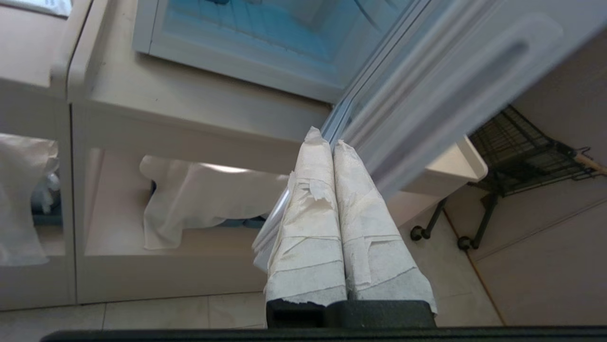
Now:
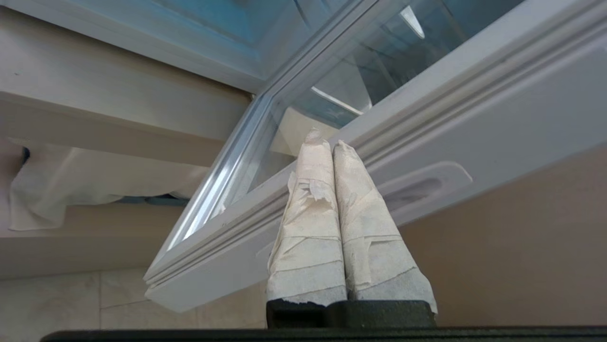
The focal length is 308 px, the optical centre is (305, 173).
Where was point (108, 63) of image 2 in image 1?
[214, 88]
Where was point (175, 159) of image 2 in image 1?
[269, 169]
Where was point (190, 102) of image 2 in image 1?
[279, 114]
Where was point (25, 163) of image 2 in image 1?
[153, 194]
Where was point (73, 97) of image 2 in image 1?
[191, 113]
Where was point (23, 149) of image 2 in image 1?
[152, 182]
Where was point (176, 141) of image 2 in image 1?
[270, 149]
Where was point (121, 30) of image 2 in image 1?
[222, 59]
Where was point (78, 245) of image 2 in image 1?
[191, 265]
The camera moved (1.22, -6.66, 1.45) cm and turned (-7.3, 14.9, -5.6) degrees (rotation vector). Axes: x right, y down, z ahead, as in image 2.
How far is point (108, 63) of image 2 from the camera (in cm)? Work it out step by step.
Match in image 1: (214, 88)
Lens distortion: small
Corrected for the turn = (214, 88) rotated by (7.3, -14.9, 5.6) degrees = (123, 16)
Shift in y = 16 - 63 = -47 px
Pixels from centre = 16 - 173 = -157 px
Depth = (focal length · move down - pixels from centre · move ahead) / shift = (308 · (-6.66) - (-157) · 1.45) / (-47) = (-2051.28 - (-227.65)) / (-47) = -1823.63 / (-47) = 38.8 cm
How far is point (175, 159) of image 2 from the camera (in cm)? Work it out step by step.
Match in image 1: (269, 169)
Lens distortion: small
Corrected for the turn = (269, 169) rotated by (7.3, -14.9, 5.6) degrees = (185, 120)
Shift in y = 120 - 159 = -39 px
Pixels from centre = 120 - 173 = -53 px
Depth = (focal length · move down - pixels from centre · move ahead) / shift = (308 · (-6.66) - (-53) · 1.45) / (-39) = (-2051.28 - (-76.85)) / (-39) = -1974.43 / (-39) = 50.6 cm
